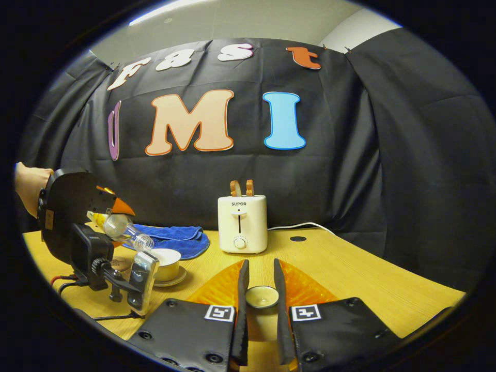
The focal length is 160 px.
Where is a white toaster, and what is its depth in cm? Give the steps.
Pixel: (241, 210)
Edges: (218, 225), (266, 223)
Apparent span = √((266 - 218)² + (225 - 223)²) = 48 px
Actual span ≈ 13.4 cm
Distance from the camera = focal length × actual span / apparent span = 160 × 13.4 / 48 = 44.7 cm
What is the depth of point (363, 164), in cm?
62.3
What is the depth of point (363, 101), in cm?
62.1
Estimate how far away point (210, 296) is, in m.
0.075
